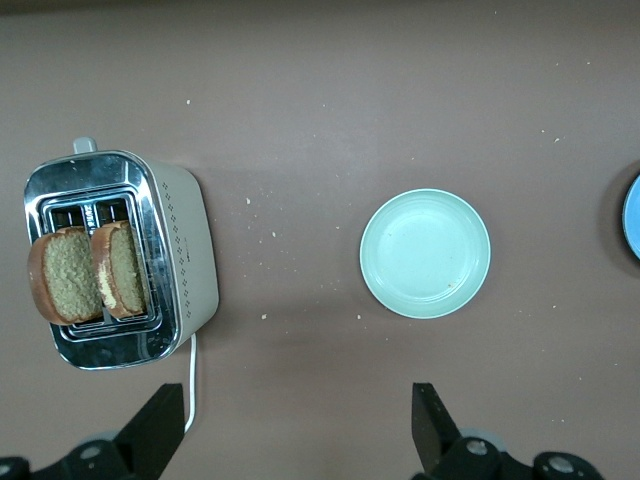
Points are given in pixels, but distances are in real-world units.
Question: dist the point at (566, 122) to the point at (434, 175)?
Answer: 215 millimeters

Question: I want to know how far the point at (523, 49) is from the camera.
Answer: 577 millimeters

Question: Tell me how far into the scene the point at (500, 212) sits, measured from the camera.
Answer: 598 millimeters

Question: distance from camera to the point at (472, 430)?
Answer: 627 millimeters

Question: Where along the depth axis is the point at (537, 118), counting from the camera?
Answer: 585 millimeters

